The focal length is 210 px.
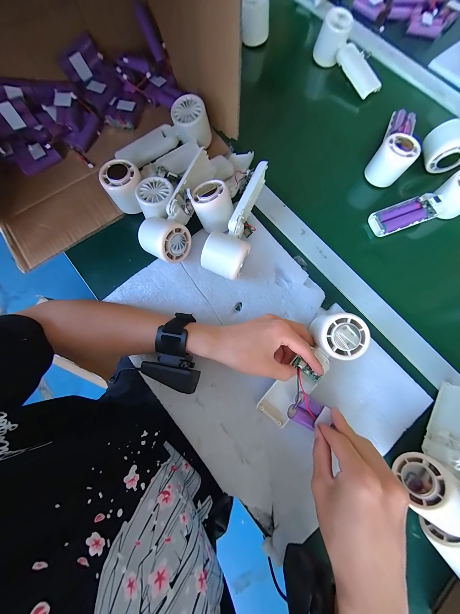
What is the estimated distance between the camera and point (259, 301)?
0.312 m

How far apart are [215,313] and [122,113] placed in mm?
402

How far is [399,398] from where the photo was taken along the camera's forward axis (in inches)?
10.96

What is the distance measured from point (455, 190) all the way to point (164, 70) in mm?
540

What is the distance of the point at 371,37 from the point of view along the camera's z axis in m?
0.410

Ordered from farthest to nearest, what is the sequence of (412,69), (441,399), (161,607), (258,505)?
(412,69)
(441,399)
(258,505)
(161,607)

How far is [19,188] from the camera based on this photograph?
355mm

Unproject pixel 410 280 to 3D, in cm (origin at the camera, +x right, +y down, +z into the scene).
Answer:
(59.7, -8.6, 68.6)

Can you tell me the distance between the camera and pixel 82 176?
362 mm

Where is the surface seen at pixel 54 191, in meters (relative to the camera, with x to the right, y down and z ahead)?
(-0.304, -0.199, 0.359)

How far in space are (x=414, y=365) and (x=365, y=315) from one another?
0.307 feet

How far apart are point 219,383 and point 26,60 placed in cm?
64.3

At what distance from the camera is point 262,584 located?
0.317m

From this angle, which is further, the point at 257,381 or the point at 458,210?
the point at 458,210

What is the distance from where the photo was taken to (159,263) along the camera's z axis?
32.2 centimetres

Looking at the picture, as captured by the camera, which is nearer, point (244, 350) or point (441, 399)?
point (244, 350)

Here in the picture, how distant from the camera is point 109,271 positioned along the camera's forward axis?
0.348 metres

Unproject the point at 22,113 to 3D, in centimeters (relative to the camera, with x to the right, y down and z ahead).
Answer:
(-33.7, -31.3, 33.8)

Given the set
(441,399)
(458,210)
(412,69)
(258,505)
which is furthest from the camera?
(412,69)

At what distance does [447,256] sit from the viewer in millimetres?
602

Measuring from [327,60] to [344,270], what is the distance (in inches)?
17.96

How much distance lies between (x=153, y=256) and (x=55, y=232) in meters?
0.187

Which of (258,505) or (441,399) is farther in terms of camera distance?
(441,399)
